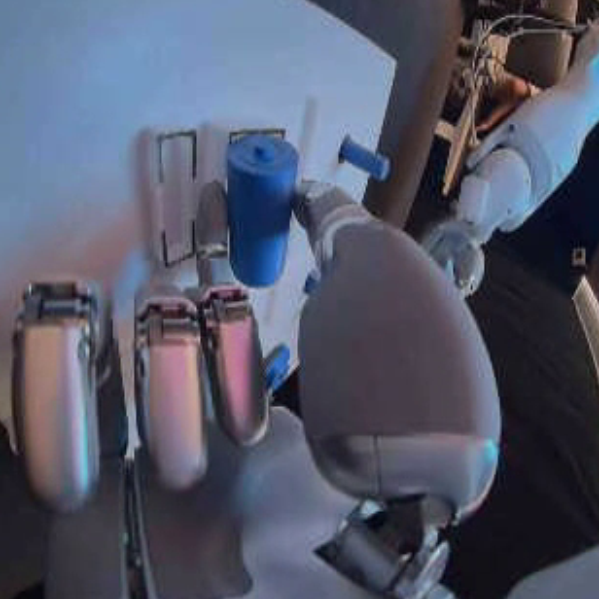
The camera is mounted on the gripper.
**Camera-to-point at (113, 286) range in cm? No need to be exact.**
11 centimetres

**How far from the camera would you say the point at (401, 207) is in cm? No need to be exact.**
54 centimetres

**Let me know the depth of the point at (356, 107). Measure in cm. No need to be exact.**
22 centimetres

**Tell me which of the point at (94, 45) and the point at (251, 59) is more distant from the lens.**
the point at (251, 59)

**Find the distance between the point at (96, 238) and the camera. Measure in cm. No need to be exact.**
9 centimetres

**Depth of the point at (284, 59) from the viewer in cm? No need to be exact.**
13 centimetres

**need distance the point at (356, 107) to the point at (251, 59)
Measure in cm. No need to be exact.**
14 centimetres

